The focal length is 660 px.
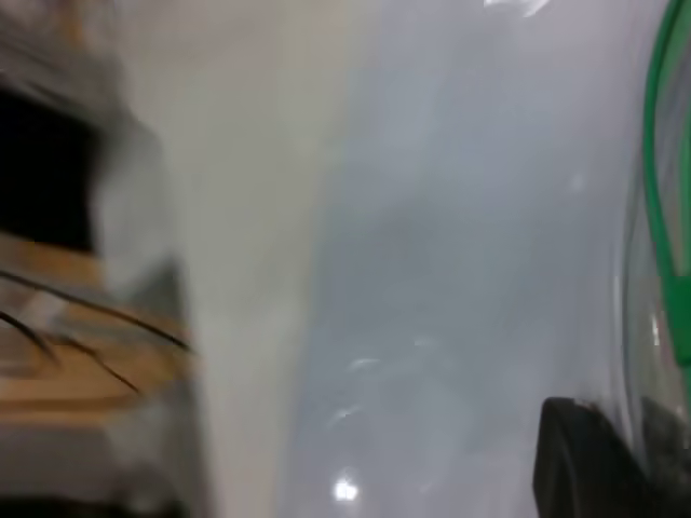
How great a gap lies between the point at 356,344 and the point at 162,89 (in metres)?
0.242

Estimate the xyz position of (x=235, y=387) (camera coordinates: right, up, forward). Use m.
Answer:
(-0.050, -0.059, 0.314)

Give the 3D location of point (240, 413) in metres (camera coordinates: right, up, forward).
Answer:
(-0.047, -0.070, 0.309)

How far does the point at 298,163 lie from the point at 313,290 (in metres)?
0.068

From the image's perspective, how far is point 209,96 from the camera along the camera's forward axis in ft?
1.281

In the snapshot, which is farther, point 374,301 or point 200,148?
point 200,148

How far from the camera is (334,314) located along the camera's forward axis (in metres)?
0.285

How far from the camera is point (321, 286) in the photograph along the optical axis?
293 mm

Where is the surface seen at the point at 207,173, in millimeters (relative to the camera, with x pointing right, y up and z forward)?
(-74, 52, 371)

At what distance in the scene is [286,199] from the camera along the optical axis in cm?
32.3

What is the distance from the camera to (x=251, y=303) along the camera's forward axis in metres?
0.320

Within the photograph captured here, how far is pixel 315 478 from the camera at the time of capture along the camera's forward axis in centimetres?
27.2

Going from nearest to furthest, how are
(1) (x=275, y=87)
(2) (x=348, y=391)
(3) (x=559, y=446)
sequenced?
(3) (x=559, y=446) → (2) (x=348, y=391) → (1) (x=275, y=87)

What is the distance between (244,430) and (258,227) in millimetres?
99

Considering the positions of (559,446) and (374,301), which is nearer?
(559,446)

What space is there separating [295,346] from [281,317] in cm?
1.7

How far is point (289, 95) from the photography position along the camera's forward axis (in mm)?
342

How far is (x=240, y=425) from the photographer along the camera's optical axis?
308mm

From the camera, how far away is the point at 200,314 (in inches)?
13.53

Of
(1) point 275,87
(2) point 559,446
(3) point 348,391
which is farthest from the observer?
(1) point 275,87

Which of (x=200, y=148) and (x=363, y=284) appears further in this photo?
(x=200, y=148)

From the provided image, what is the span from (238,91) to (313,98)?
64mm

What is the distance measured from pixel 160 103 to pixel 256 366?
0.203 m
